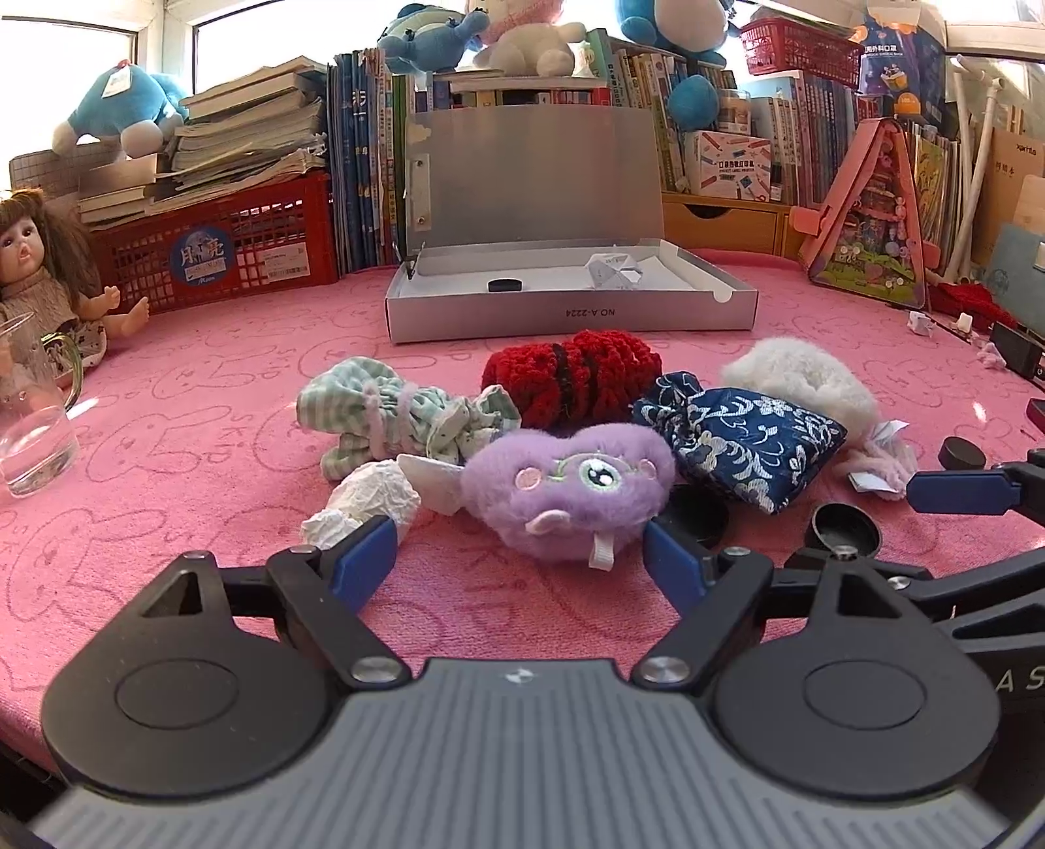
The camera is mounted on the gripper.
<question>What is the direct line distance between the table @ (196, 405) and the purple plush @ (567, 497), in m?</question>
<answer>About 0.271 meters</answer>
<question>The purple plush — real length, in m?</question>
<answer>About 0.077 meters</answer>
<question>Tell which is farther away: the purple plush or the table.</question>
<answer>The table</answer>
